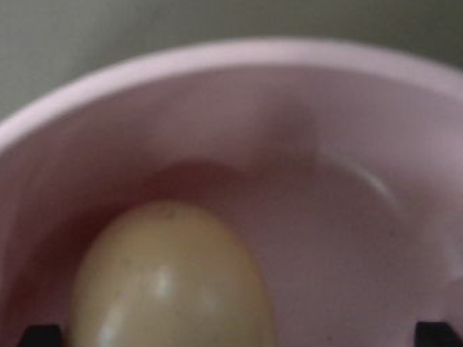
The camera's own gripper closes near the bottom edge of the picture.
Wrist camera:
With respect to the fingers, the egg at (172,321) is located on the left.
